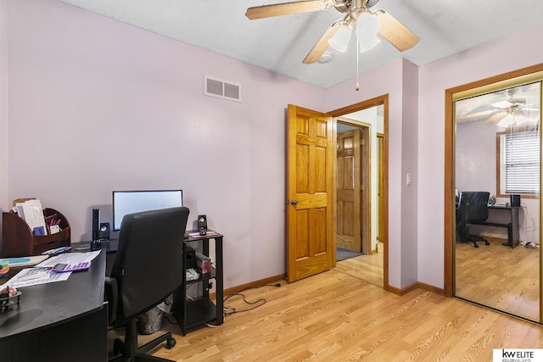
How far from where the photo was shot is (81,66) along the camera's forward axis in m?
1.93

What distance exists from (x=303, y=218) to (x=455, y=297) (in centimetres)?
178

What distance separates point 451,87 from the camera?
2564 millimetres

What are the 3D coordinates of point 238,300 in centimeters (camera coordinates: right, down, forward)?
(-34, 123, 250)

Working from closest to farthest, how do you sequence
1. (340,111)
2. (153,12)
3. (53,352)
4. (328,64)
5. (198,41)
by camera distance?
1. (53,352)
2. (153,12)
3. (198,41)
4. (328,64)
5. (340,111)

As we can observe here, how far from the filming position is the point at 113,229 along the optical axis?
6.23 feet

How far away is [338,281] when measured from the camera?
301 cm

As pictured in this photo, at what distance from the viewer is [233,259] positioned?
2.67 metres

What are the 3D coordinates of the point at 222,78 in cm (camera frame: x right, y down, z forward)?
(-52, -110, 260)

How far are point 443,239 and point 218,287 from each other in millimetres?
2402

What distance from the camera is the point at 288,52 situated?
8.35ft

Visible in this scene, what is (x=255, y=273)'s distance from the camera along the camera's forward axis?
2.83 metres

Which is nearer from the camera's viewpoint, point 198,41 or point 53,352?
point 53,352

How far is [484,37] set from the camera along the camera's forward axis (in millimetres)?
2260

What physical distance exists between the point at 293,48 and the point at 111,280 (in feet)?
8.04

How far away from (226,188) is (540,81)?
3.00 meters

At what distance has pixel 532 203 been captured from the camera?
7.14 ft

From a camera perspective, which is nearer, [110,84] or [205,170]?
[110,84]

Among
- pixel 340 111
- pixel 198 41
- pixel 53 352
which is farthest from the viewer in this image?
pixel 340 111

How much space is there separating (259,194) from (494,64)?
2641 millimetres

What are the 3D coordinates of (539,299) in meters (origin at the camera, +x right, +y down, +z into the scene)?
(2.34, 1.04, 2.12)

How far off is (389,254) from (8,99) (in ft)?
11.8
